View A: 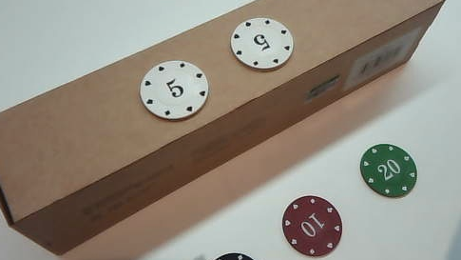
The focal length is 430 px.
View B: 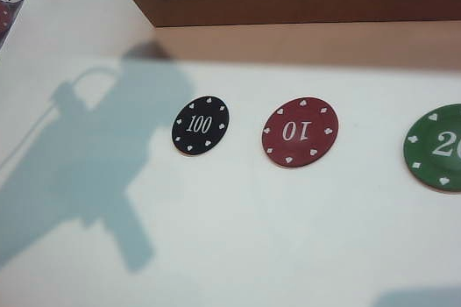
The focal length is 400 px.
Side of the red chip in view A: right.
